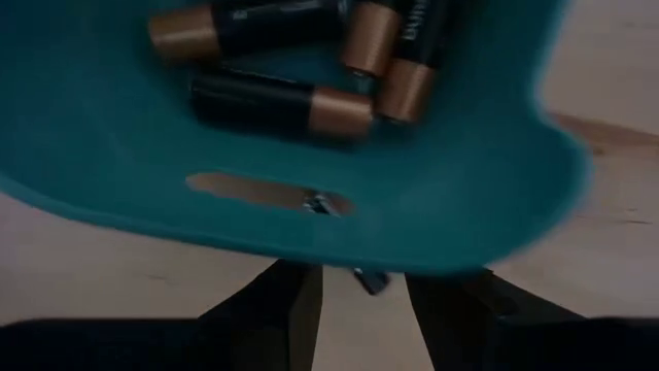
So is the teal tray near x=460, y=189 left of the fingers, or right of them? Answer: Easy: right.
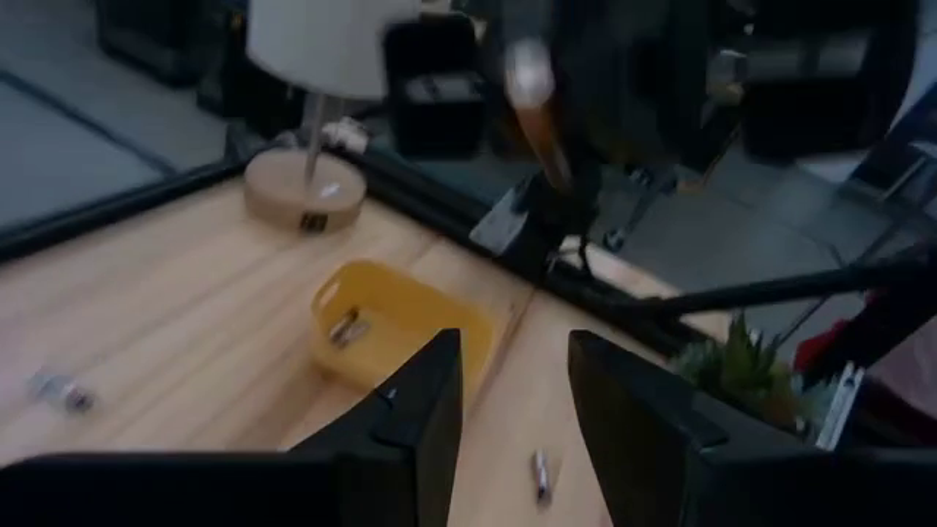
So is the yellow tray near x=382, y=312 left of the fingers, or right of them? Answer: Easy: left.
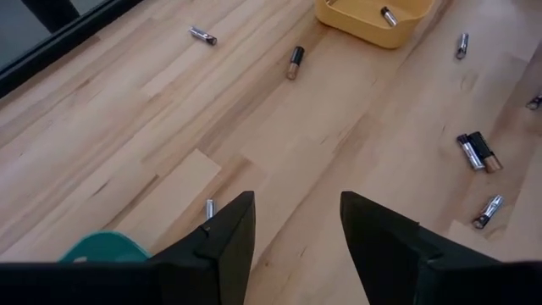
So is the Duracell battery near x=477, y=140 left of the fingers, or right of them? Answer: Easy: right.
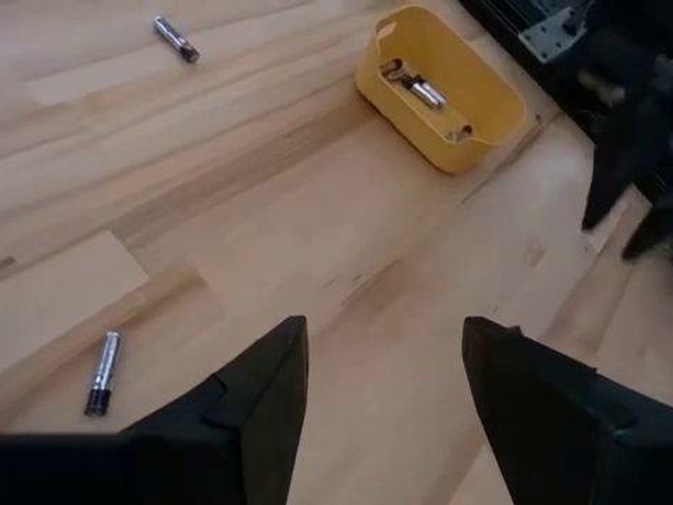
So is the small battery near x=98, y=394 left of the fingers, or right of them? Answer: Easy: left.
